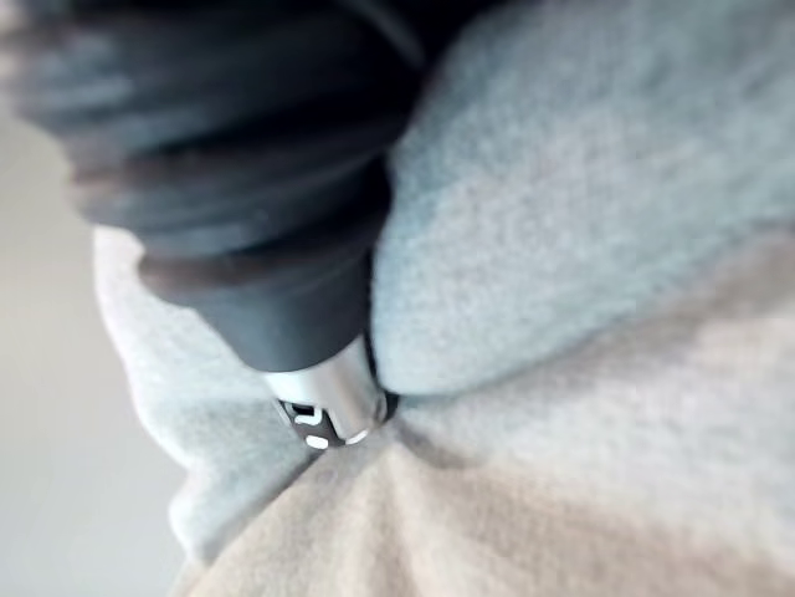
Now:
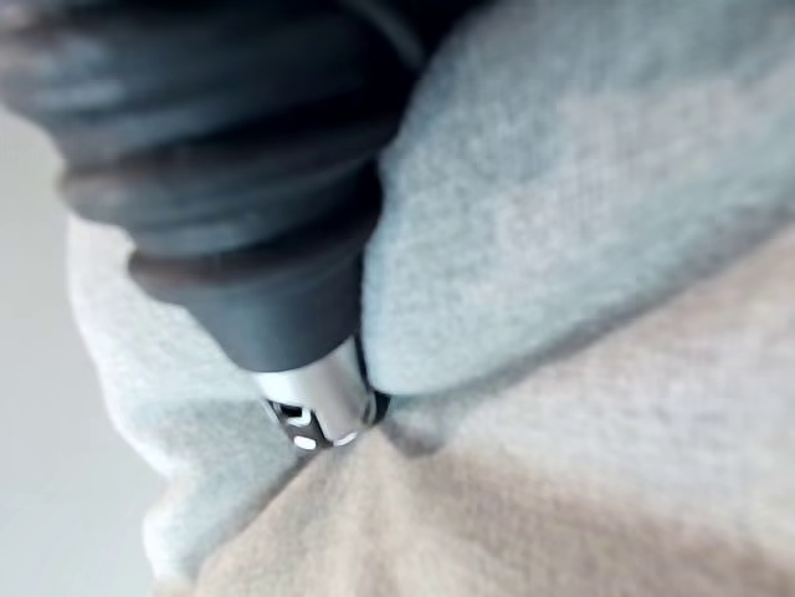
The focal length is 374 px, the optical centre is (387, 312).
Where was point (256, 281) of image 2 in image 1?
moved
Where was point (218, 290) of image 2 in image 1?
moved
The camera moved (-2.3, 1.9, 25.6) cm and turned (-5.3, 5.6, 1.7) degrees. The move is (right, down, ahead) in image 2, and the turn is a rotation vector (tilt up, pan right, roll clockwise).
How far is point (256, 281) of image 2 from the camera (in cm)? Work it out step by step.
Match in image 1: it moved, so can't triangulate
Estimated depth ≈ 6.5 cm
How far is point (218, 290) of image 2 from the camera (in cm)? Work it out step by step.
Match in image 1: it moved, so can't triangulate
Estimated depth ≈ 6.6 cm
